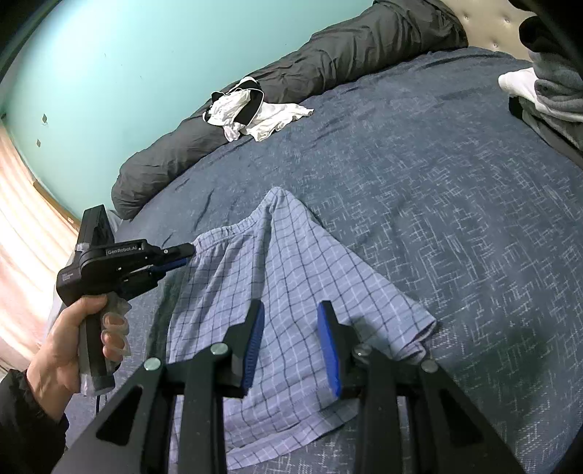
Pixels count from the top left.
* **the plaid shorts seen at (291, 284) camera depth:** 19.2 cm
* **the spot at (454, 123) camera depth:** 22.2 cm
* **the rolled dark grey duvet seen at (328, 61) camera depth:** 51.3 cm
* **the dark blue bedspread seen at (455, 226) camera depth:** 14.7 cm
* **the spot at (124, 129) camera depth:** 87.4 cm
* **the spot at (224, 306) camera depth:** 22.0 cm
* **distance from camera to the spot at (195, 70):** 72.0 cm
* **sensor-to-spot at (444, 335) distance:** 11.0 cm
